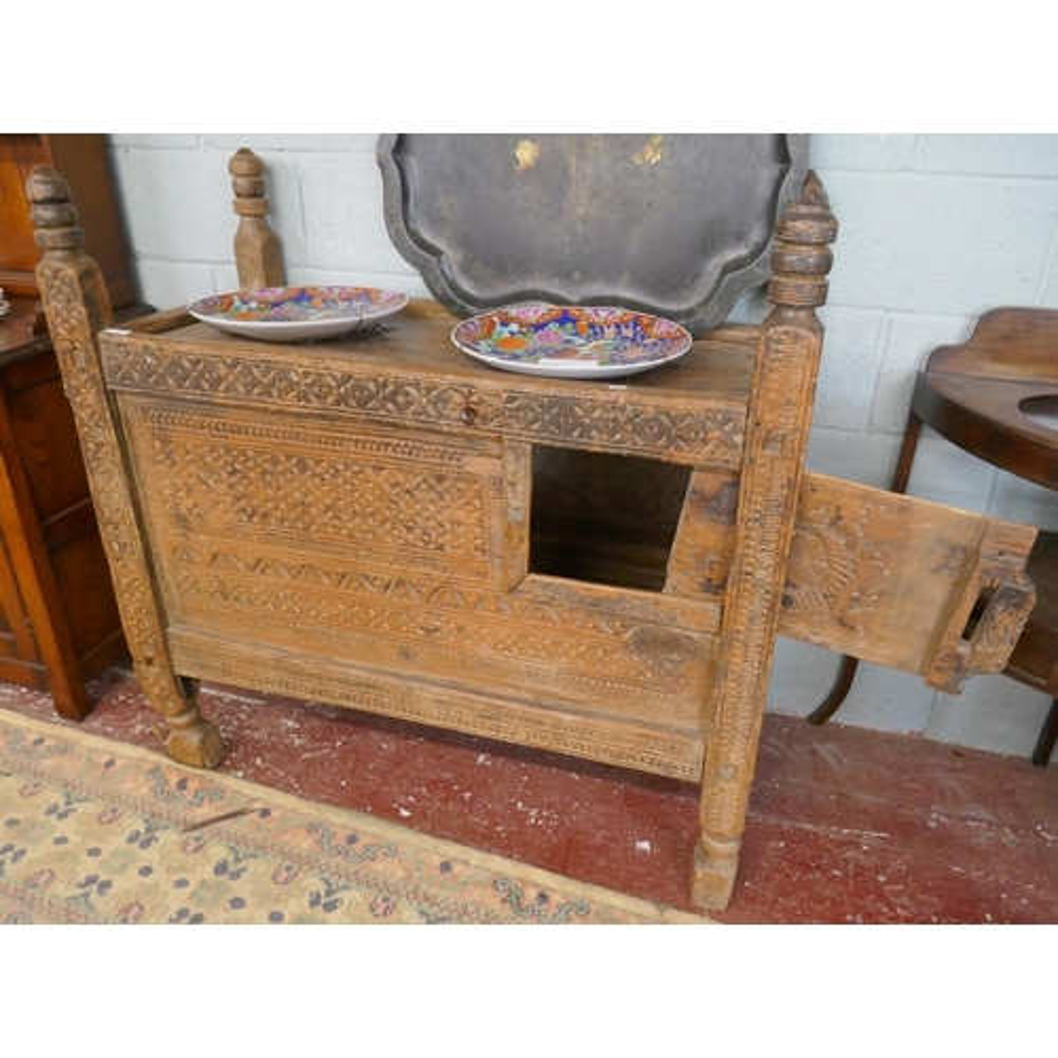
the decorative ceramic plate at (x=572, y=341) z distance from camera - 1.65 metres
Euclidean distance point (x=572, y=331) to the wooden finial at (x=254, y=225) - 0.57 metres
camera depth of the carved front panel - 1.62 metres
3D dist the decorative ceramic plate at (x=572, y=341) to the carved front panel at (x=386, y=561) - 0.38 metres
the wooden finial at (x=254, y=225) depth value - 1.91 metres
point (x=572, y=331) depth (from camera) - 1.68 metres
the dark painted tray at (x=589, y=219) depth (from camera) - 1.74 metres
